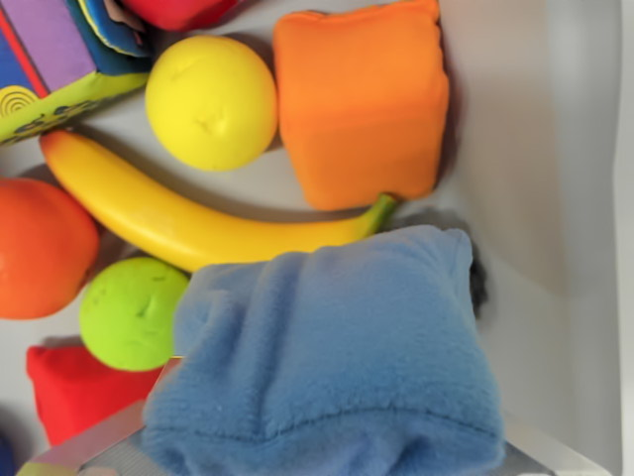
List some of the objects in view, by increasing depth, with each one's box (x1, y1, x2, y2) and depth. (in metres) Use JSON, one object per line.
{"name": "yellow lemon", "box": [147, 36, 277, 171], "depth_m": 0.220}
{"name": "orange fabric cube", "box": [273, 0, 449, 210], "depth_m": 0.224}
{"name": "red toy fruit", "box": [0, 178, 99, 319], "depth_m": 0.242}
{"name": "green lime", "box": [79, 258, 188, 371], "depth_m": 0.250}
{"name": "yellow banana", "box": [41, 131, 396, 271], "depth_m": 0.259}
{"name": "black fuzzy object", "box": [380, 207, 488, 318], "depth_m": 0.282}

